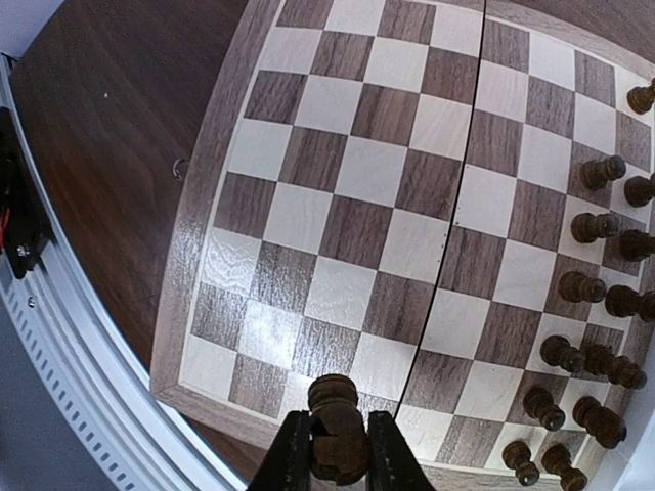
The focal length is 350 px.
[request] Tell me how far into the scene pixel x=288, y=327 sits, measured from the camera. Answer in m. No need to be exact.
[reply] 0.17
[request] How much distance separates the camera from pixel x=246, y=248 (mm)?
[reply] 174
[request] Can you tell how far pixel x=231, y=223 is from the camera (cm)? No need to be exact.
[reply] 18
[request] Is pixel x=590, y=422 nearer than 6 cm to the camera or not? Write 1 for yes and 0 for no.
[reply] 0
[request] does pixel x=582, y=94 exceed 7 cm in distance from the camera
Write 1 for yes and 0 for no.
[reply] 1
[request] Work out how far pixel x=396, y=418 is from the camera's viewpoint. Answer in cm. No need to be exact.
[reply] 16
